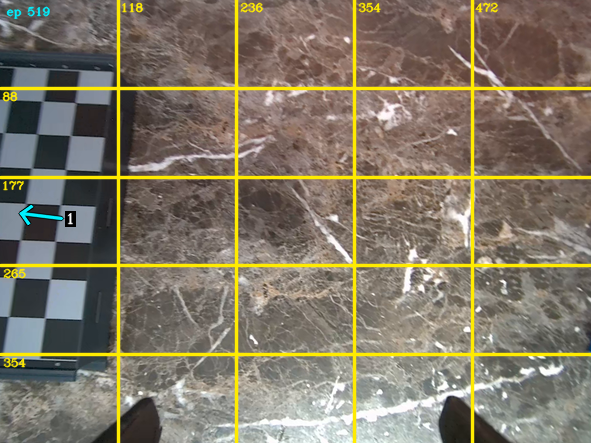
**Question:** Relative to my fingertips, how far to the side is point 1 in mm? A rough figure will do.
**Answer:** left by 216 mm

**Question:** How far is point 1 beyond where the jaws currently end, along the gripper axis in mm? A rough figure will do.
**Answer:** roughly 153 mm

